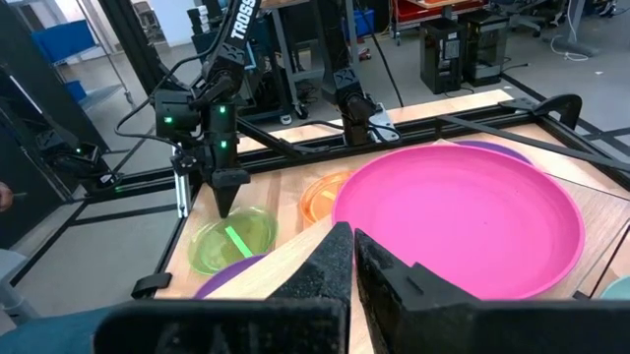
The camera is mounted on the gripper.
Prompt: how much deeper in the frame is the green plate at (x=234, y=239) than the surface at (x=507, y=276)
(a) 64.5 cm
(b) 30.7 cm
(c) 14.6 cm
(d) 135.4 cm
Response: (b) 30.7 cm

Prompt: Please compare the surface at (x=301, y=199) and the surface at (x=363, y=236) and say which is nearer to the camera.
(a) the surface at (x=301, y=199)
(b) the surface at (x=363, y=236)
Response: (b) the surface at (x=363, y=236)

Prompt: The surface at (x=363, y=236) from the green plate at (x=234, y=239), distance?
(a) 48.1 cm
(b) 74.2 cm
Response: (a) 48.1 cm

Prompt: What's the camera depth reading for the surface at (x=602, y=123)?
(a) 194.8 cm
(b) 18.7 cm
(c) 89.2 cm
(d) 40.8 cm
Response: (a) 194.8 cm

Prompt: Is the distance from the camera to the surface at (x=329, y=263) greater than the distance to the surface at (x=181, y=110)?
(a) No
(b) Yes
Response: (a) No

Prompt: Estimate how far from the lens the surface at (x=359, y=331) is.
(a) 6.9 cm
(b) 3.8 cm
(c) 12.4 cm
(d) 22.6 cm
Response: (d) 22.6 cm

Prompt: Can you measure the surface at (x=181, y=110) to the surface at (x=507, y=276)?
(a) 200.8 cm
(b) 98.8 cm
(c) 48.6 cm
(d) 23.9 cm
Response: (c) 48.6 cm

